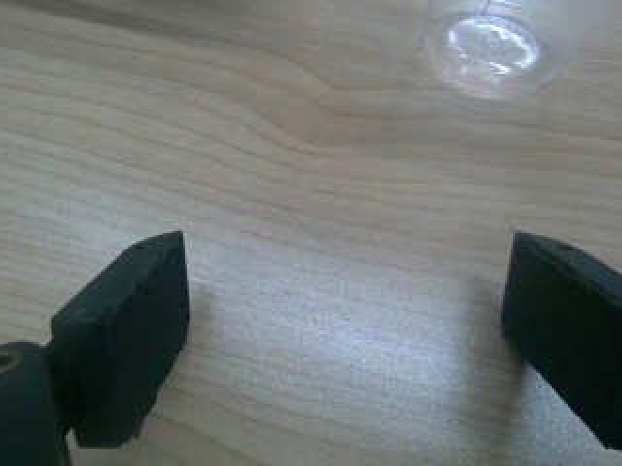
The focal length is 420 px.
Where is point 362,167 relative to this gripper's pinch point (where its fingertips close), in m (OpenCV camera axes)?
(0.007, -0.026, 0.013)

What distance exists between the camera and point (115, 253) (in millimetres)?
112

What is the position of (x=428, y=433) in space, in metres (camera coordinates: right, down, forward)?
(0.026, 0.044, 0.091)

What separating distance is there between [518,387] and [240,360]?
64mm

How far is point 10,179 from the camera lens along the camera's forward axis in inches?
4.87

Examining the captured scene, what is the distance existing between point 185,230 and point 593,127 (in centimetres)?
13.0

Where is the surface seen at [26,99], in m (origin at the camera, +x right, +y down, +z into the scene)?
(-0.095, -0.044, 0.140)

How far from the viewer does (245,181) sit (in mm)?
124

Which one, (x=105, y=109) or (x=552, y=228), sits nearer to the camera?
(x=552, y=228)

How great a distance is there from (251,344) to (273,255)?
24mm

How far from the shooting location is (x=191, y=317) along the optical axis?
0.104 metres

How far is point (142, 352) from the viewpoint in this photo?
0.227ft

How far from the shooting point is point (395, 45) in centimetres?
15.2

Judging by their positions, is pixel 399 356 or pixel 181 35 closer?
pixel 399 356

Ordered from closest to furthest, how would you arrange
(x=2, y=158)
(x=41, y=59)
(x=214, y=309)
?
(x=214, y=309) < (x=2, y=158) < (x=41, y=59)

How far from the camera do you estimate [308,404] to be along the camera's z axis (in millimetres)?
94

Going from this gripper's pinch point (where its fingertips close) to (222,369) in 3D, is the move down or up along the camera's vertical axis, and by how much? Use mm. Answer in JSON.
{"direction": "down", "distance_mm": 25}

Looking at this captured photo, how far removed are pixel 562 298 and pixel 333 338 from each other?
0.050m

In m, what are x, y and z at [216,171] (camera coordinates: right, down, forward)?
(-0.028, -0.018, 0.125)

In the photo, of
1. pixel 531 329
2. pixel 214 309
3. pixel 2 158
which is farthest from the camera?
pixel 2 158

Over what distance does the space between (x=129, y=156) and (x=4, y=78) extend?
0.061m

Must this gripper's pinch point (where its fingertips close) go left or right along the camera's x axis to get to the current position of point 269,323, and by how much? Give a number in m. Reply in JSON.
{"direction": "left", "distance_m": 0.019}

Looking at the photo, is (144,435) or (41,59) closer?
(144,435)

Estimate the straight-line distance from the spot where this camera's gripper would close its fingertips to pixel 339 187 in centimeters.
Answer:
2.2

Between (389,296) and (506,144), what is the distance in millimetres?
64

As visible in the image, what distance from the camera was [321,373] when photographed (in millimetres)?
98

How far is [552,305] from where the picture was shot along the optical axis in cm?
7.5
